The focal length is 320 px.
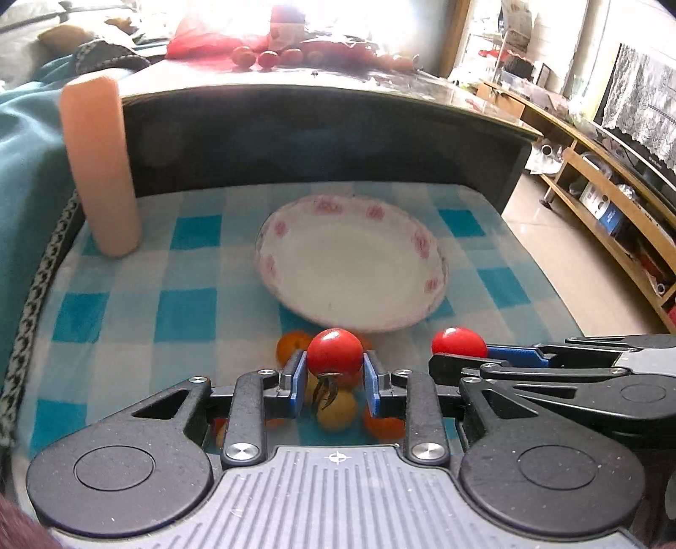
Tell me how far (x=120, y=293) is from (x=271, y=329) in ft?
0.505

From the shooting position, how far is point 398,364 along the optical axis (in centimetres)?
25.4

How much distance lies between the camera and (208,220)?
0.338 metres

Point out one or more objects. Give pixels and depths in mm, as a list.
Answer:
- tall pink cylinder (99,165): 200 mm
- red cherry tomato (334,354): 141 mm

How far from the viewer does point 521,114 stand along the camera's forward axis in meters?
1.253

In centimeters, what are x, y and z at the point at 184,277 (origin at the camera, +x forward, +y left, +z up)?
(27.8, 14.7, 0.8)

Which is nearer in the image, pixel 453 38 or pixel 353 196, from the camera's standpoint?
pixel 353 196

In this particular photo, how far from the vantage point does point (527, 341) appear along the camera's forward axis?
28.5 cm

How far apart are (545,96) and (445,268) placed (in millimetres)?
1542

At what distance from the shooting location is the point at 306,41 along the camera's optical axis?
432 millimetres

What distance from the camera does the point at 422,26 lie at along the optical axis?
6.506ft

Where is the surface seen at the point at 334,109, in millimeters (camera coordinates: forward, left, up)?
(323, 4, 203)

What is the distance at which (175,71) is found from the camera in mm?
349

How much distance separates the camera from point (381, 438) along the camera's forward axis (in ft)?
0.669

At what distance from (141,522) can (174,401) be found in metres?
0.056

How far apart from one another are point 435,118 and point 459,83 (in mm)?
2087

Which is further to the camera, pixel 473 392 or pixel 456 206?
pixel 456 206

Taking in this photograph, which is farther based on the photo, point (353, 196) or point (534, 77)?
point (534, 77)
